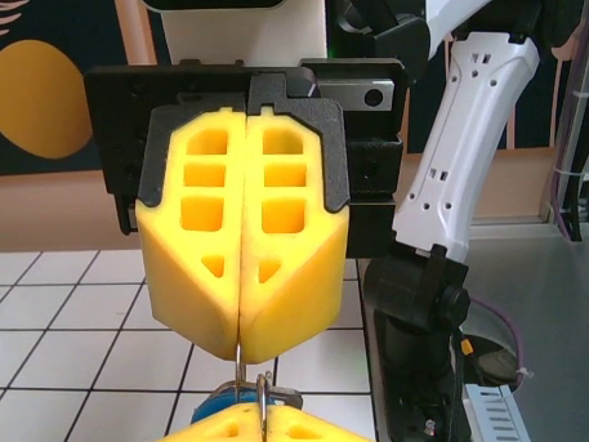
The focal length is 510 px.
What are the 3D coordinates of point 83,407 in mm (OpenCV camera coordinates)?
(-221, 195, 506)

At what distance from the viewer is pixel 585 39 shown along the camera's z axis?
0.666 metres

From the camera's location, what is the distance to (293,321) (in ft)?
0.375

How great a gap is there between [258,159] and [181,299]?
40 millimetres

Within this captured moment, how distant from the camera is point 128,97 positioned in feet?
0.508

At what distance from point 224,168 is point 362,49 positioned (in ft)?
0.499

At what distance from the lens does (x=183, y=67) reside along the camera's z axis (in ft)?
0.518

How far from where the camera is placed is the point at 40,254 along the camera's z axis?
0.791 m

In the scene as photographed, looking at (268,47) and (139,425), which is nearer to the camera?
(268,47)

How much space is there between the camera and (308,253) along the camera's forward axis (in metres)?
0.112

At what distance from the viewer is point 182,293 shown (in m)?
0.112

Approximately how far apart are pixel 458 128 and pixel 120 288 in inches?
19.25

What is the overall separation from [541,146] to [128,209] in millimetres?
710

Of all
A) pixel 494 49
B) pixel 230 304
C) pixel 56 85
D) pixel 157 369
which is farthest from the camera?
pixel 56 85

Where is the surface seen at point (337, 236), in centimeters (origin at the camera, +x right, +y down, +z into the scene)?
(1.0, 0.4, 11.8)

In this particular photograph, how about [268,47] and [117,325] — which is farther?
[117,325]

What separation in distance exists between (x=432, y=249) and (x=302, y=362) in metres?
0.202

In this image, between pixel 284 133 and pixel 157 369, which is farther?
pixel 157 369

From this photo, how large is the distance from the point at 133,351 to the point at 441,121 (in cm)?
41.5

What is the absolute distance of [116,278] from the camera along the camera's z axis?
0.718 m

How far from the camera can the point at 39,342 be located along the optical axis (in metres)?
0.601

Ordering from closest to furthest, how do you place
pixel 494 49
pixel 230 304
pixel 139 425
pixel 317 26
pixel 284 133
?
pixel 230 304 → pixel 284 133 → pixel 317 26 → pixel 494 49 → pixel 139 425

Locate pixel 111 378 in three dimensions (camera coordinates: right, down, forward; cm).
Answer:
(-20.3, 17.4, 54.3)
